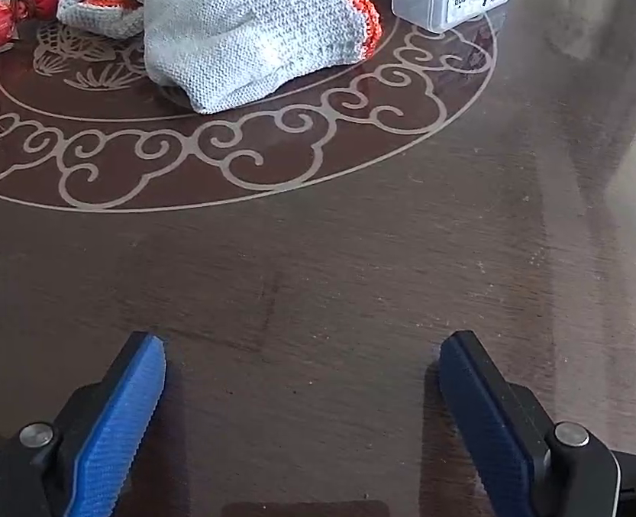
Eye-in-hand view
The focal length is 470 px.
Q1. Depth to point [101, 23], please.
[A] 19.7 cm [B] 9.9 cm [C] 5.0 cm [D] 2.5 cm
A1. A

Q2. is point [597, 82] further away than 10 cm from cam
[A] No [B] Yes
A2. B

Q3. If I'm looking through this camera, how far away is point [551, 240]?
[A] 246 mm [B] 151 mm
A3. B

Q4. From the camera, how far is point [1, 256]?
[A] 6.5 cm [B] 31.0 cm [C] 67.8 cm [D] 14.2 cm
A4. D

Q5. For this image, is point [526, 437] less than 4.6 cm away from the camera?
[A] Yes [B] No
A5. B

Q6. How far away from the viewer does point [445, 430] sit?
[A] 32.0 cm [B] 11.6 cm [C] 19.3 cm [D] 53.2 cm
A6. B

